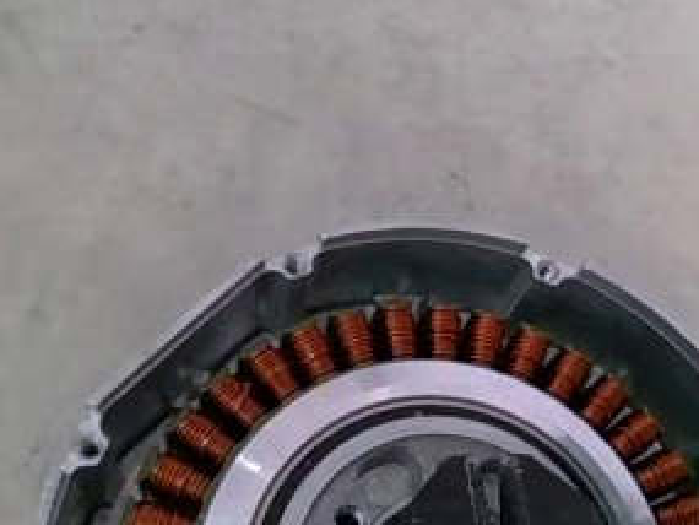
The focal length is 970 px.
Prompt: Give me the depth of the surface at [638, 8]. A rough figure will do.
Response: It's about 8 in away.

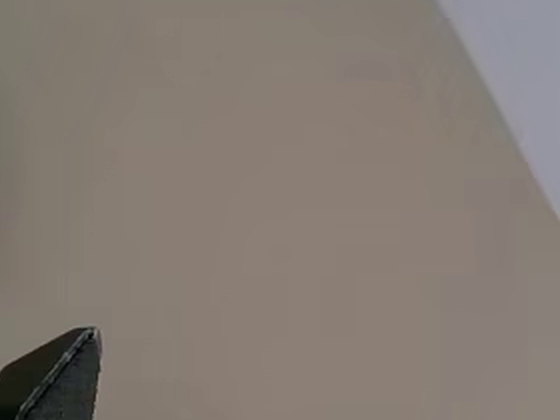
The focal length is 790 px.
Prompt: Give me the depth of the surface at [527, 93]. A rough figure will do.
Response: It's about 25 in away.

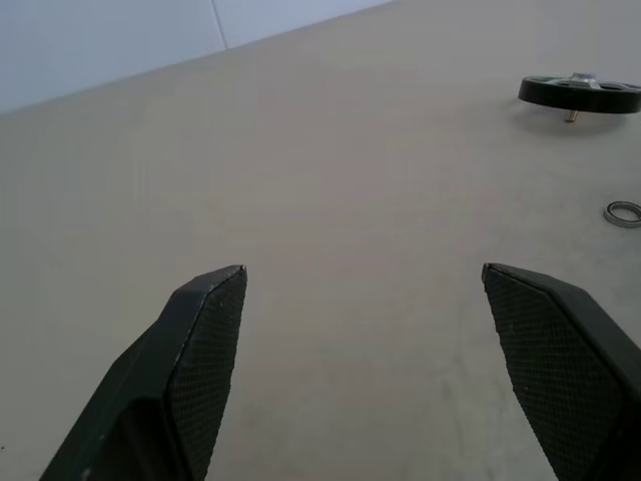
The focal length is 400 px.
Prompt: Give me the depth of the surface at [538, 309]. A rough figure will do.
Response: It's about 3 in away.

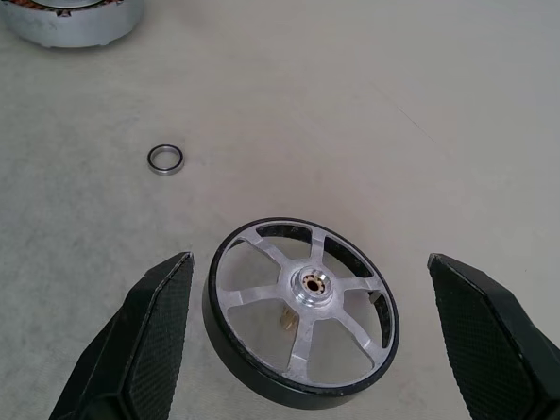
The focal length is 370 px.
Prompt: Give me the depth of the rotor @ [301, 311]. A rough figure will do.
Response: It's about 5 in away.

